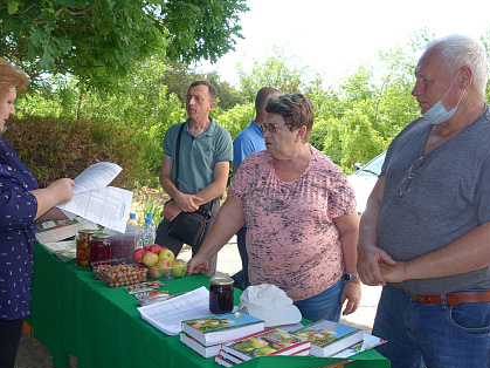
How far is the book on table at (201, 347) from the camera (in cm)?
185.7
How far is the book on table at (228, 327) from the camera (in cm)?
193.4
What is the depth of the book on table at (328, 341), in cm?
188.3
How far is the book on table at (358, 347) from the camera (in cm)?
190.0
